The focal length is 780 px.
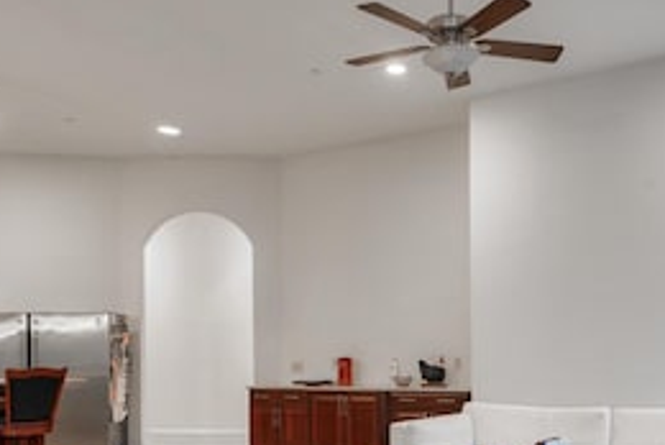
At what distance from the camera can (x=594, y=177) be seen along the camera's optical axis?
5993 millimetres

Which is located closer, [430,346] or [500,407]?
[500,407]

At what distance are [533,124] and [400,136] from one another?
2.05m

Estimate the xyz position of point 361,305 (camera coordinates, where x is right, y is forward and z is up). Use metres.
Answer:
(0.34, 8.32, -0.90)

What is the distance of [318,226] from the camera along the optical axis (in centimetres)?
880

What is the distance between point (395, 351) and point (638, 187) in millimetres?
3215

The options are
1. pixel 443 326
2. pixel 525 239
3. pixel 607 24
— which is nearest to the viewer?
pixel 607 24

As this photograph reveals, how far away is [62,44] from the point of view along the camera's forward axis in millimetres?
6097

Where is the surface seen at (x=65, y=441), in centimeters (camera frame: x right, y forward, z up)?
(-266, 818, -224)

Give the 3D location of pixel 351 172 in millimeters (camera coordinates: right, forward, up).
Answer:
(248, 8575, 503)

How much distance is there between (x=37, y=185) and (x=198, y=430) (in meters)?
3.27

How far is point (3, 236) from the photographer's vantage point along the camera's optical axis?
29.7ft

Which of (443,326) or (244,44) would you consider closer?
(244,44)

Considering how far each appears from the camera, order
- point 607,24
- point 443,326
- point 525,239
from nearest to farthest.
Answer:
point 607,24 → point 525,239 → point 443,326

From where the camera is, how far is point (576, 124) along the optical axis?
6.17 meters

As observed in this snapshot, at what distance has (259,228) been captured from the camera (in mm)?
9085

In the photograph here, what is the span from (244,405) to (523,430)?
4.71 metres

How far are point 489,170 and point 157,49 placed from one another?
2.72 meters

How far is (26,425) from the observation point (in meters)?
6.10

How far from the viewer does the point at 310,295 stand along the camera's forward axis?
875 centimetres

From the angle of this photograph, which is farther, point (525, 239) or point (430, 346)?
point (430, 346)

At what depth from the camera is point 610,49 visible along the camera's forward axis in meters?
5.67

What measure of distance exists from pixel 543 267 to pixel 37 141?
546 centimetres
